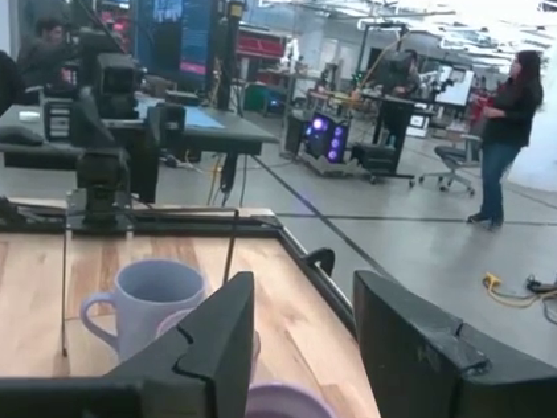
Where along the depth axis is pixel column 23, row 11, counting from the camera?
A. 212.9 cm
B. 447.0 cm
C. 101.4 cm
B
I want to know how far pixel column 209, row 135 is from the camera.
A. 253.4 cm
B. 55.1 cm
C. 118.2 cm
C
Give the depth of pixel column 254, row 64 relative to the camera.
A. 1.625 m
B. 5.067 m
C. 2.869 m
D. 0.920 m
B
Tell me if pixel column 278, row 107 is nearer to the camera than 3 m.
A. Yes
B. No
B
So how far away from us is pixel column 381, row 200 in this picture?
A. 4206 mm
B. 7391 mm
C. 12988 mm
A
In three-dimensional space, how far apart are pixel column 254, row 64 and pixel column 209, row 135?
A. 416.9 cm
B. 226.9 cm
A
